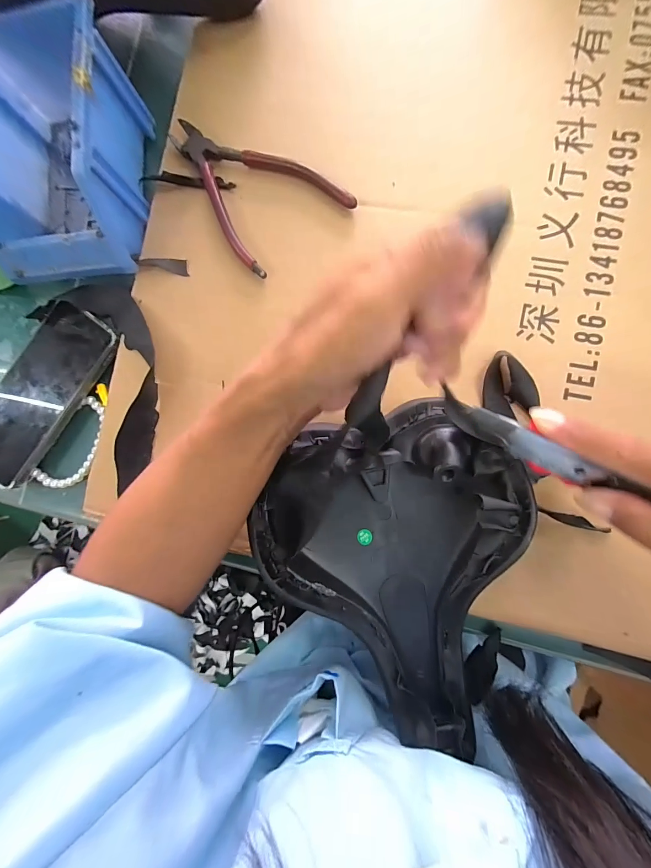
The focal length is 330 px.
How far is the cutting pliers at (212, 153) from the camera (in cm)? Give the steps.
Opposite edges: (178, 119), (357, 205)
Actual span across the line of sight ≈ 16.6 cm
Span in pixels = √((357 − 178)² + (205 − 119)²) = 199 px
Distance from the camera = focal length × actual span / span in pixels = 330 × 16.6 / 199 = 27.5 cm
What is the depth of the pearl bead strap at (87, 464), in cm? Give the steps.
Opposite edges: (102, 403), (42, 486)
Actual span across the line of sight ≈ 9.0 cm
Span in pixels = √((102 − 42)² + (486 − 403)²) = 102 px
Distance from the camera = focal length × actual span / span in pixels = 330 × 9.0 / 102 = 29.1 cm
